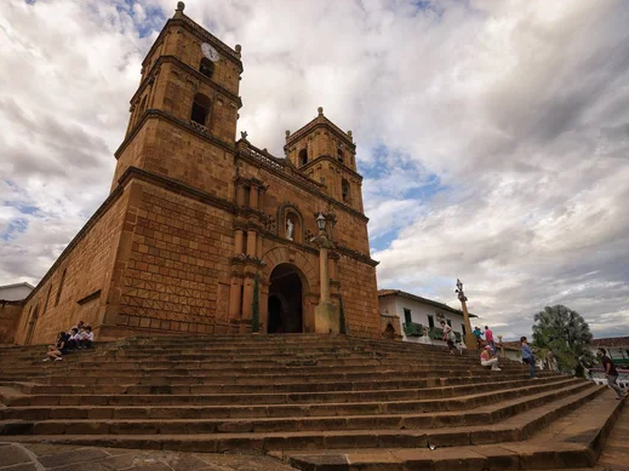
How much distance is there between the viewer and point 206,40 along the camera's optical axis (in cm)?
1752

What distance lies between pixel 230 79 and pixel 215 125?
3963 mm

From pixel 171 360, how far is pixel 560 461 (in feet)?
22.0

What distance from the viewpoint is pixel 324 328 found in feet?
37.4

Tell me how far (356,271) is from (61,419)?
645 inches

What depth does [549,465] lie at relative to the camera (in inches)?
138

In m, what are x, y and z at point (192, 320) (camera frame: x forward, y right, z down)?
(11.45, -4.44, 3.06)

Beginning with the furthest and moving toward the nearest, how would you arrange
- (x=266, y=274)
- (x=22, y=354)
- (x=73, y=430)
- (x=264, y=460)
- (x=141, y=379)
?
(x=266, y=274) > (x=22, y=354) > (x=141, y=379) > (x=73, y=430) > (x=264, y=460)

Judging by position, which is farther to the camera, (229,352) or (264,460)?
(229,352)

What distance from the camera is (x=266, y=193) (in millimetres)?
16330

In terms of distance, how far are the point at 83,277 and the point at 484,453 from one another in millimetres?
15046

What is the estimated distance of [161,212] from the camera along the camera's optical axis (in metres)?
11.9

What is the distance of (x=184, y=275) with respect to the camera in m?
11.8

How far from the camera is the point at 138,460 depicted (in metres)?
3.37

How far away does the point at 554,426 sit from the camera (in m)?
5.33

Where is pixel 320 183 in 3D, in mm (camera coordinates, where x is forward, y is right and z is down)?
(20661, 339, -3327)

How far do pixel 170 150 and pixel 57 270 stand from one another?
14395 mm

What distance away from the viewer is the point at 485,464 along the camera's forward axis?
3.42 meters

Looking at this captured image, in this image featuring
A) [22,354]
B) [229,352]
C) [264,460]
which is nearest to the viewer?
[264,460]

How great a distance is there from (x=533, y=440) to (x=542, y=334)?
38200 millimetres

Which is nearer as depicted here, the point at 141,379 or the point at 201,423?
the point at 201,423

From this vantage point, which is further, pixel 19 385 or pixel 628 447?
pixel 19 385

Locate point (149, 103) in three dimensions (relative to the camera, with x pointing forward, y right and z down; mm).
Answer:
(14873, -7810, -6237)
